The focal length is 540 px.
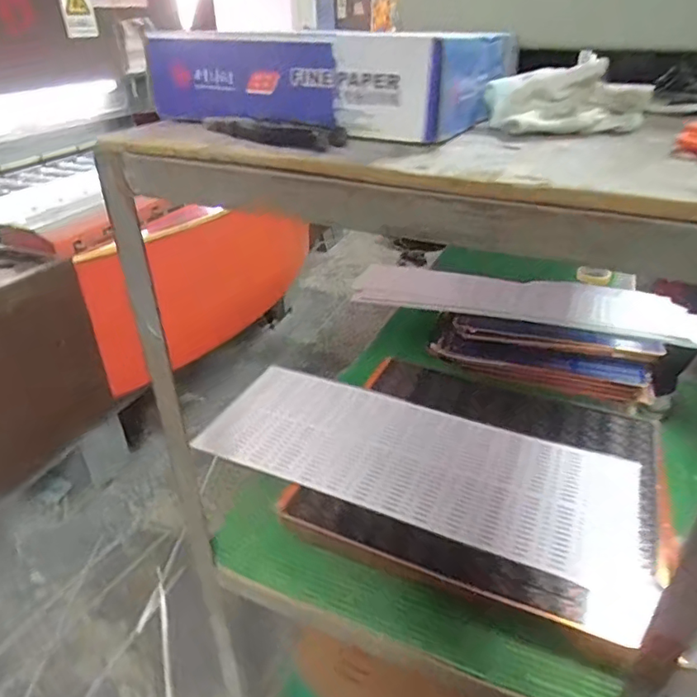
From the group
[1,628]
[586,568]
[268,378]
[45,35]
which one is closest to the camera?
[268,378]

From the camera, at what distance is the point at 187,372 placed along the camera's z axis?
2449 mm

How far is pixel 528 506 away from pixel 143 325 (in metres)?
0.654

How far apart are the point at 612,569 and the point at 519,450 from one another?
1.825 feet

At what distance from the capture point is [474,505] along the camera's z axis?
899 millimetres

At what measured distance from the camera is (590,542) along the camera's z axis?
129.4cm

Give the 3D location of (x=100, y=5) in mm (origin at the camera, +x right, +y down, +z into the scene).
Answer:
(-987, -1364, 2142)

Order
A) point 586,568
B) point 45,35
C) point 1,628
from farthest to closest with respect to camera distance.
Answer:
point 45,35
point 1,628
point 586,568

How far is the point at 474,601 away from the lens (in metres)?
0.738

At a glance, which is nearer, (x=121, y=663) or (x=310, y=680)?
(x=310, y=680)

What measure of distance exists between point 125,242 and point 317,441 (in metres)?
0.574

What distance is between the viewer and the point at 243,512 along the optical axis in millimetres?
918

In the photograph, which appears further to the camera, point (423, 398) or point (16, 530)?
point (16, 530)

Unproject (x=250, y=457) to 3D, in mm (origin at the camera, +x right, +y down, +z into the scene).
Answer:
(-178, 199, 978)

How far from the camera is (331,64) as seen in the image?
45.2 cm

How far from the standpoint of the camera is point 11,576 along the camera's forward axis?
5.316 ft

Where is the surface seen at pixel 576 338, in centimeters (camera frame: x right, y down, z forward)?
(52.8, -2.4, 124.5)

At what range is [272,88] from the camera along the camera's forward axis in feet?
1.584

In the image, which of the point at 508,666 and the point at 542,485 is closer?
the point at 508,666

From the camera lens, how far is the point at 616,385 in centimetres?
114.3

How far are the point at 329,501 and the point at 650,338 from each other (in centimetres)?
79.1

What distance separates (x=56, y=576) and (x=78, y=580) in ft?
0.211

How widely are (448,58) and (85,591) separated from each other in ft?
5.801
